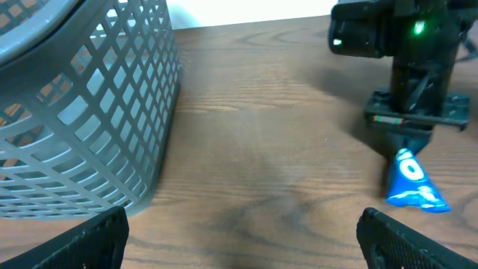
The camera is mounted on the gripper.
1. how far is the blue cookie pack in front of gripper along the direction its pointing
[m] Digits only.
0.153
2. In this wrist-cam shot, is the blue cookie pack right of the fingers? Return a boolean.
True
